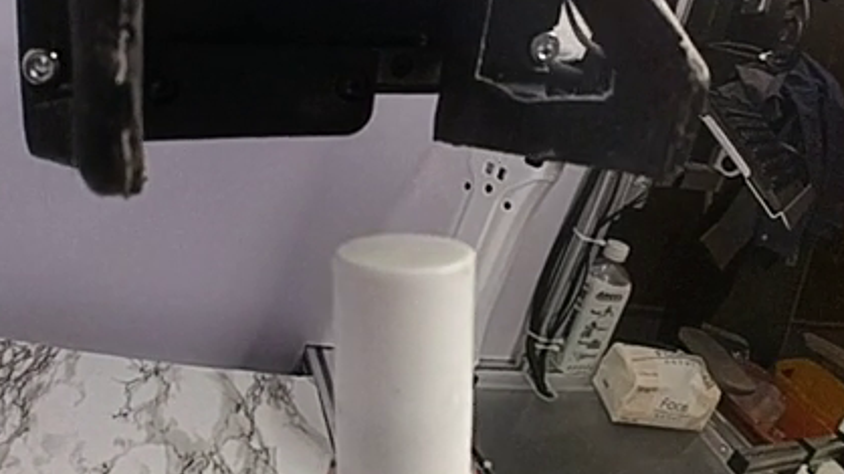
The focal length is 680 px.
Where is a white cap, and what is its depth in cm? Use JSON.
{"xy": [400, 285], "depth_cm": 6.7}
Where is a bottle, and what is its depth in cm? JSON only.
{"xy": [608, 285], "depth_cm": 83.7}
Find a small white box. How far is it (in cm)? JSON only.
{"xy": [649, 386], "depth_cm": 77.5}
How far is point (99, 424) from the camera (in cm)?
54.9
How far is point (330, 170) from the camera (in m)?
0.697
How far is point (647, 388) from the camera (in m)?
0.774
